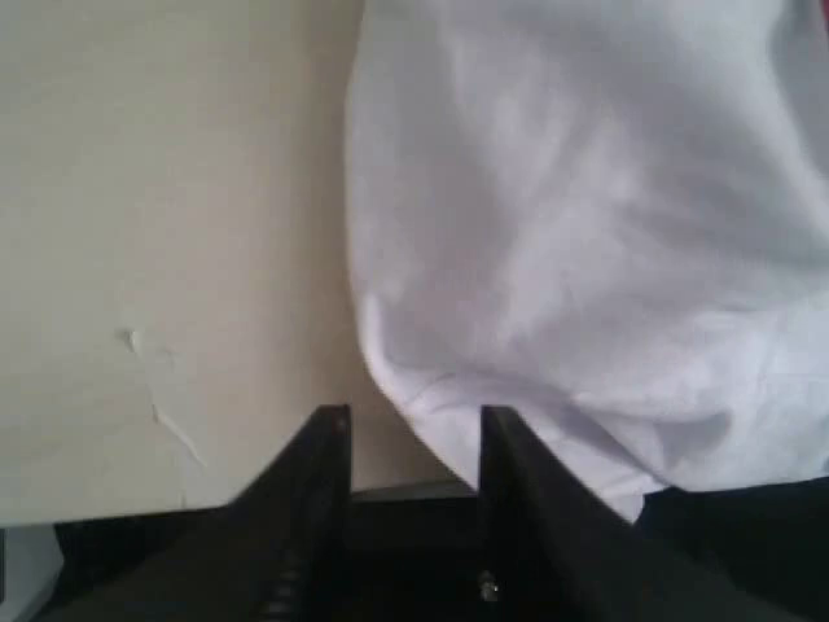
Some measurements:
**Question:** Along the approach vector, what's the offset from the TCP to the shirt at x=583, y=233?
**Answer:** 10.8 cm

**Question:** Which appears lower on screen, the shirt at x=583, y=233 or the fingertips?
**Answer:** The fingertips

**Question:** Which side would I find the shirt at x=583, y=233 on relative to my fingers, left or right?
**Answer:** Right

